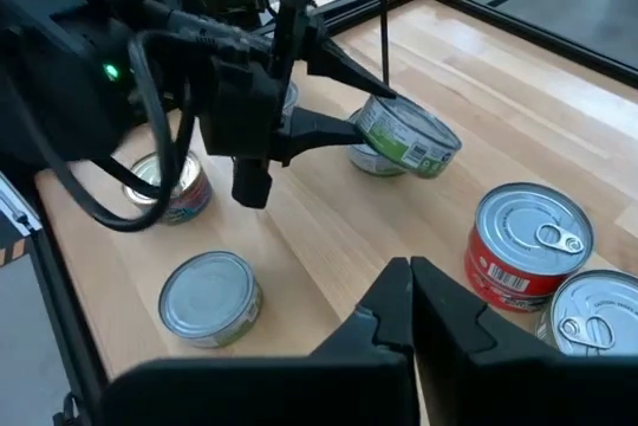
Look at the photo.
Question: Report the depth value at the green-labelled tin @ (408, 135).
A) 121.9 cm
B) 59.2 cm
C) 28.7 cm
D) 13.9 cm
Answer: C

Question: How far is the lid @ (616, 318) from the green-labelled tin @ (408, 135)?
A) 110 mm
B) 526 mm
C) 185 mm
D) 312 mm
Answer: C

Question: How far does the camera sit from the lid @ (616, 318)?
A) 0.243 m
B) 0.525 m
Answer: A

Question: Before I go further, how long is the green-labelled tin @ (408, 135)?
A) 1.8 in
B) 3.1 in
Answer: B

